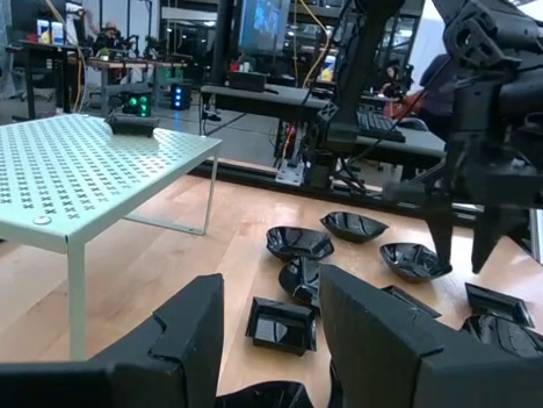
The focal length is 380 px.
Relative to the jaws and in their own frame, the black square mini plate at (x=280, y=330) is one inch right, six inches down and seven inches forward.
